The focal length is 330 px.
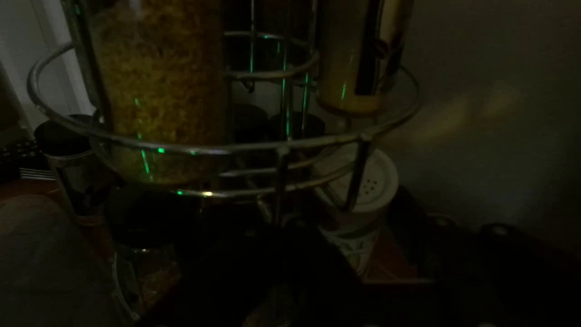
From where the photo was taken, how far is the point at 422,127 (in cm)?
32.0

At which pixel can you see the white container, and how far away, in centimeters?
[379,181], 16.3 centimeters

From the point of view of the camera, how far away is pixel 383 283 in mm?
97

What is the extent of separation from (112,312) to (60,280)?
0.049 meters

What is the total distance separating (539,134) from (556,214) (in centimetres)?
6.6

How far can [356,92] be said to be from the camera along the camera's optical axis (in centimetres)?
17.9

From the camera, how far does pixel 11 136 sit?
1689 millimetres

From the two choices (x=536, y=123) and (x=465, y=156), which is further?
(x=465, y=156)

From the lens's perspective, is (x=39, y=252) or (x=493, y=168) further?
(x=493, y=168)

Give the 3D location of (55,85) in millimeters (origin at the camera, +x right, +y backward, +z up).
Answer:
(-934, -1310, 313)

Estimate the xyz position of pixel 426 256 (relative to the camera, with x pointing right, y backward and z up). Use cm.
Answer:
(4.7, -11.6, -3.2)

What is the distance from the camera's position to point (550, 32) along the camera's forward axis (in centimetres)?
23.1

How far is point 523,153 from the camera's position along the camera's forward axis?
267mm

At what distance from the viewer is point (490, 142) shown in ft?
0.924

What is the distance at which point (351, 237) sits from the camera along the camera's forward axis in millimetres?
164

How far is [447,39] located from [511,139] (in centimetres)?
9.7

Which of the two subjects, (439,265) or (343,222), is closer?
(439,265)

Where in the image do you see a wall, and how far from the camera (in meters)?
[490,150], 0.283 meters

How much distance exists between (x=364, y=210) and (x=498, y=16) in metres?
0.202
